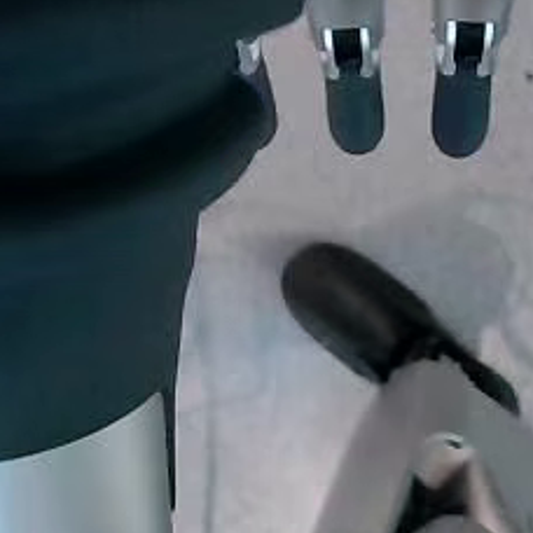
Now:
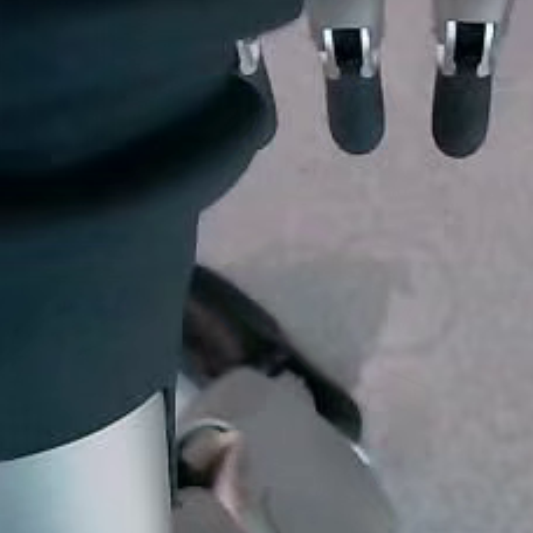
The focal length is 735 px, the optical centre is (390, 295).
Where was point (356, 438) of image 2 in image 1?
[521, 412]
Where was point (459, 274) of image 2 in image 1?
out of view
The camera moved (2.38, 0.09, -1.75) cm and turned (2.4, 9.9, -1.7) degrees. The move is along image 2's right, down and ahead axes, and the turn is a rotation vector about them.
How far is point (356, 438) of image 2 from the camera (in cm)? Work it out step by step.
Match in image 1: (521, 412)
Lens distortion: small
Without the rotation = (521, 412) rotated by (-2.4, -9.9, 1.7) degrees = (389, 444)
Disparity in x = 389 − 356 = 33 px
Pixels from centre = 389 − 390 = -1 px
Depth = (focal length × move right − pixels from centre × move ahead) ÷ disparity = (735 × 2.38 − (-1) × (-1.75)) ÷ 33 = (1749.3 − 1.75) ÷ 33 = 1747.55 ÷ 33 = 53.0 cm
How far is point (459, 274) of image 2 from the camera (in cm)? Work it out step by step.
Match in image 1: out of view, so can't triangulate
Estimated depth ≈ 56.7 cm
